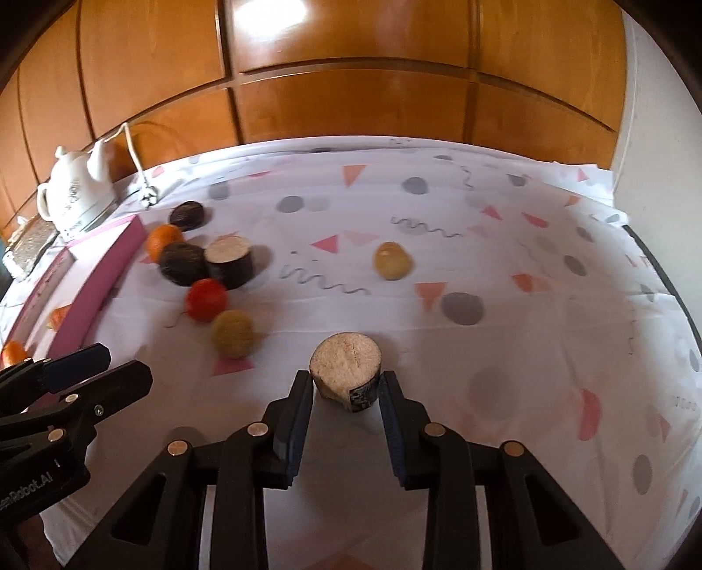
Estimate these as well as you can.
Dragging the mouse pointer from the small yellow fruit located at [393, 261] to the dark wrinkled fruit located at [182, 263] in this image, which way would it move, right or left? left
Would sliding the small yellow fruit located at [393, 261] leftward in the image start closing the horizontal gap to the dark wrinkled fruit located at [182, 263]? yes
